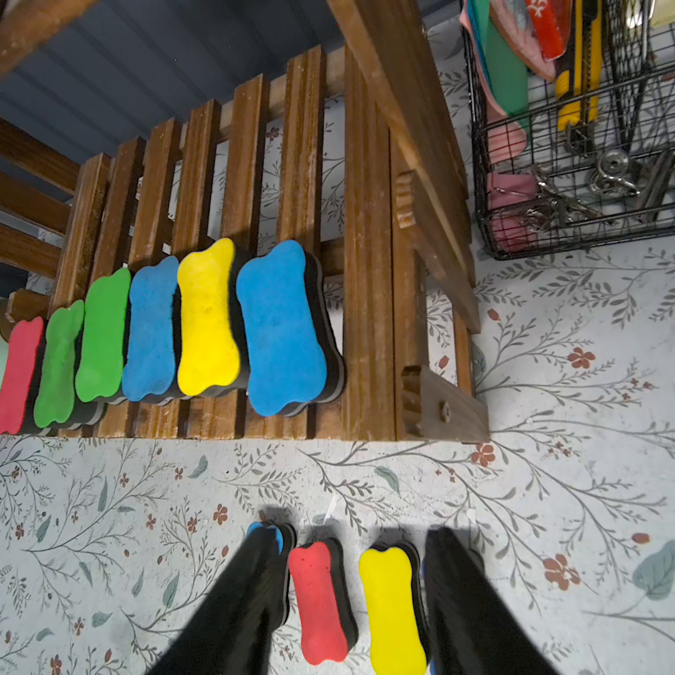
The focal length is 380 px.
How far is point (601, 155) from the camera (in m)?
0.265
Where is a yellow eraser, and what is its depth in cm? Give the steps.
Location: (211, 361)
Edges: (211, 246), (211, 387)
Span in pixels = 387 − 246 = 141 px
Real span ≈ 6.9 cm
Depth = focal length × real span / span in pixels = 380 × 6.9 / 141 = 18.6 cm
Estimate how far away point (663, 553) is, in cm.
22.1
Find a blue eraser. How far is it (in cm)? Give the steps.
Location: (152, 350)
Edges: (147, 398), (158, 263)
Span in pixels = √((158 − 147)² + (398 − 263)²) = 135 px
Real span ≈ 7.1 cm
Depth = focal length × real span / span in pixels = 380 × 7.1 / 135 = 20.0 cm
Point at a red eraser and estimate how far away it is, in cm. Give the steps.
Location: (328, 624)
Edges: (297, 606), (347, 598)
Span in pixels = √((347 − 297)² + (606 − 598)²) = 51 px
Real span ≈ 3.8 cm
Depth = focal length × real span / span in pixels = 380 × 3.8 / 51 = 28.3 cm
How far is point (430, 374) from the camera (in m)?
0.144
